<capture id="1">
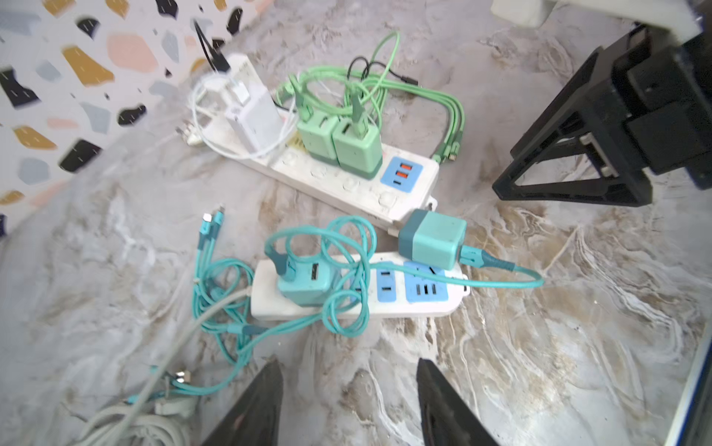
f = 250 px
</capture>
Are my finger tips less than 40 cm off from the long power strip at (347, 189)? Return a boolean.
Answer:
True
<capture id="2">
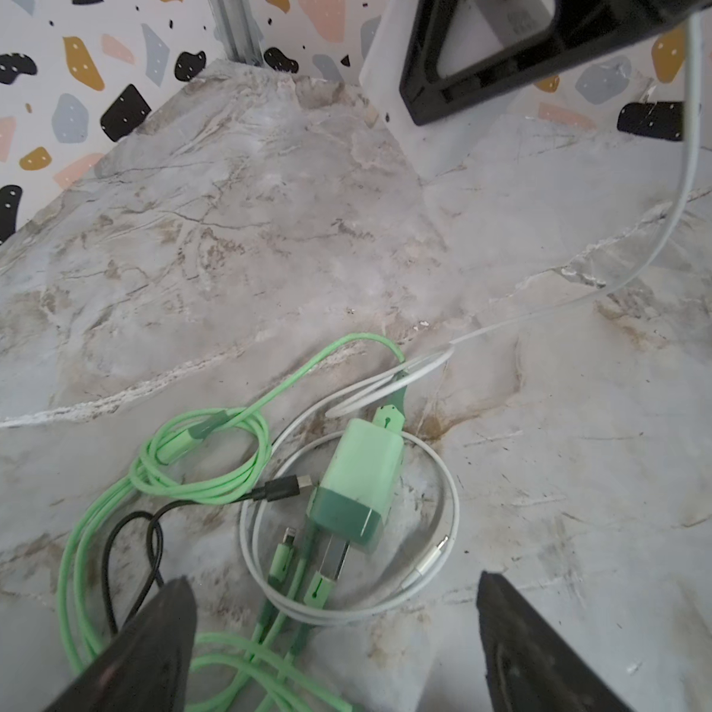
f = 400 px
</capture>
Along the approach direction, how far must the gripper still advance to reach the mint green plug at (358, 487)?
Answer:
5.8 cm
